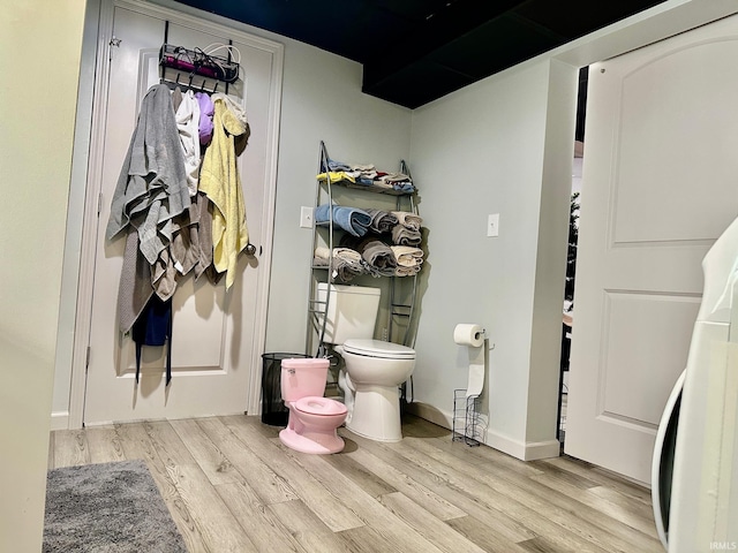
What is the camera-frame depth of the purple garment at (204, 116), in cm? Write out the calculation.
Opposite edges: (203, 92), (208, 145)
Actual size parallel to the image plane ≈ 27.5 cm
Size in pixels = √((208 − 203)² + (145 − 92)²) = 53 px
Focal length ≈ 500 px
Depth = focal length × actual size / size in pixels = 500 × 27.5 / 53 = 259.4 cm
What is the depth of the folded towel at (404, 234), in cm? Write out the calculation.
Opposite edges: (391, 235), (421, 235)
Actual size parallel to the image plane ≈ 18.2 cm
Size in pixels = 421 − 391 = 30 px
Depth = focal length × actual size / size in pixels = 500 × 18.2 / 30 = 303.3 cm
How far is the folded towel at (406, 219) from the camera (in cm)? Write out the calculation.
Opposite edges: (391, 212), (422, 224)
Actual size parallel to the image plane ≈ 20.0 cm
Size in pixels = √((422 − 391)² + (224 − 212)²) = 33 px
Depth = focal length × actual size / size in pixels = 500 × 20.0 / 33 = 303.0 cm
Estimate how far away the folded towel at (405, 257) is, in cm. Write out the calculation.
Opposite edges: (391, 250), (424, 253)
Actual size parallel to the image plane ≈ 19.2 cm
Size in pixels = √((424 − 391)² + (253 − 250)²) = 33 px
Depth = focal length × actual size / size in pixels = 500 × 19.2 / 33 = 290.9 cm
